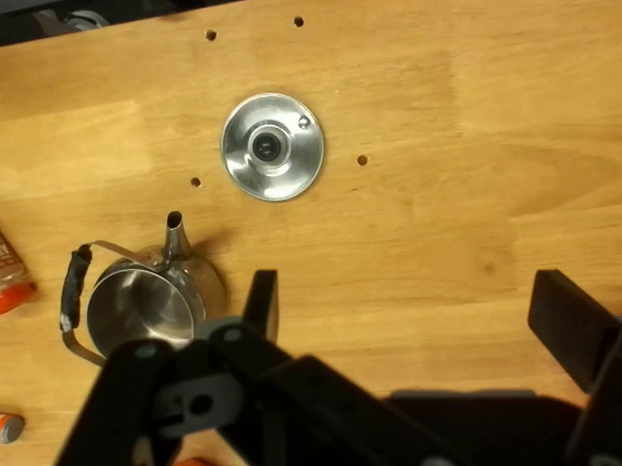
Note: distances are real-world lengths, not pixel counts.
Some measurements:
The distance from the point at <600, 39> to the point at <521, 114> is 0.08 meters.
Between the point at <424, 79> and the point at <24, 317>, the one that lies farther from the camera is the point at <24, 317>.
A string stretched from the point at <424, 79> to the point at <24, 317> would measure 0.46 meters.
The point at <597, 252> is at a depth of 0.40 meters.
